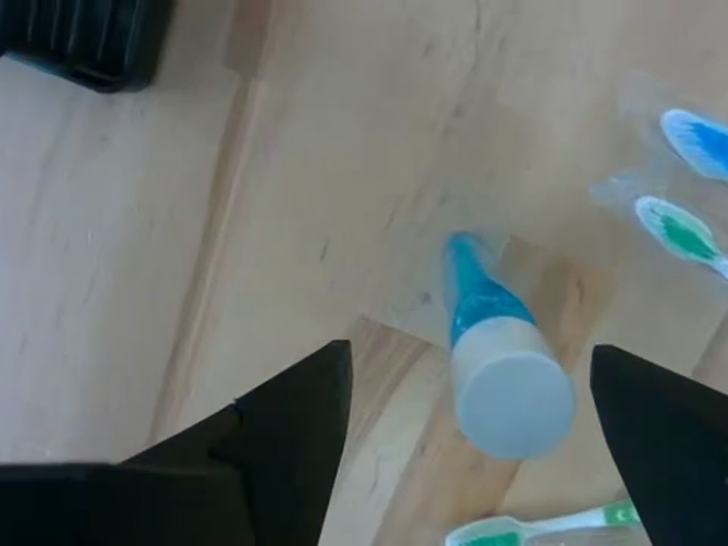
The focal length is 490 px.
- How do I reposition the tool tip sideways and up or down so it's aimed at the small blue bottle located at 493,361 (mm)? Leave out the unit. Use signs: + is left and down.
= [-2, -9]
